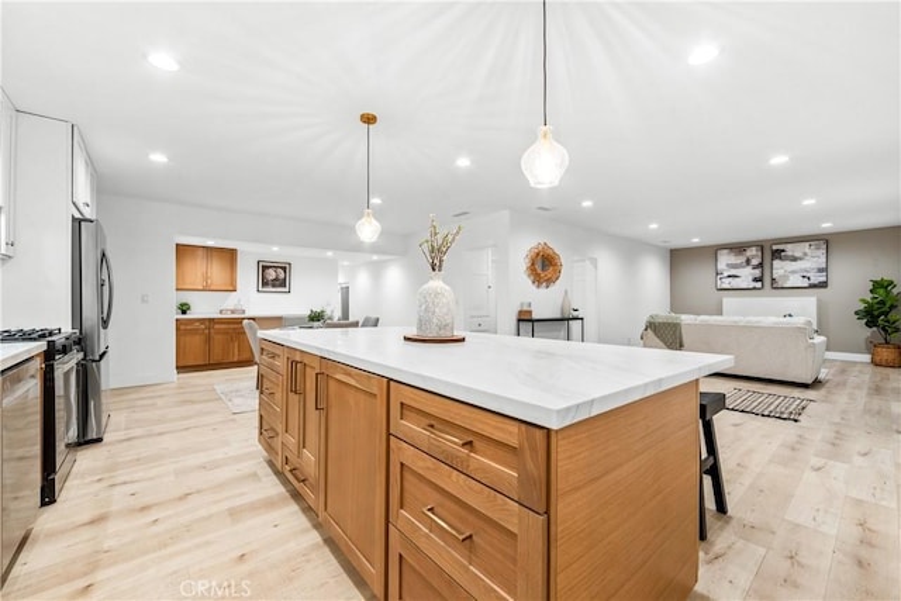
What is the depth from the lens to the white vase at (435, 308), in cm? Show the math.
Edge pixels: (435, 272), (435, 337)
Real size across the line of sight ≈ 32.1 cm
Size in the image = 337 − 272 = 65 px
Focal length ≈ 390 px
Distance from the camera = focal length × real size / size in the image = 390 × 32.1 / 65 = 192.6 cm
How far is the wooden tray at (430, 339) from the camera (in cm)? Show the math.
Edge pixels: (403, 339), (465, 339)
Real size across the line of sight ≈ 30.4 cm
Size in the image = 465 − 403 = 62 px
Distance from the camera = focal length × real size / size in the image = 390 × 30.4 / 62 = 191.2 cm
